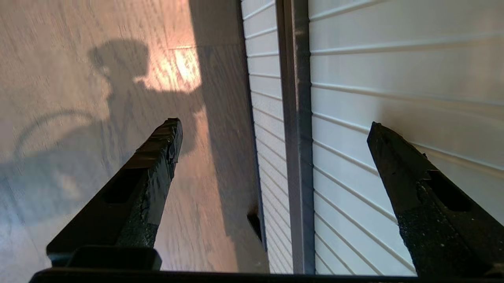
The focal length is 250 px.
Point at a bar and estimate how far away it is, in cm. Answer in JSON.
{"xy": [297, 118], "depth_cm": 20.0}
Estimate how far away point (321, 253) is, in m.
0.226
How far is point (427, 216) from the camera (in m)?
0.078
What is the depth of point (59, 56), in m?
0.368
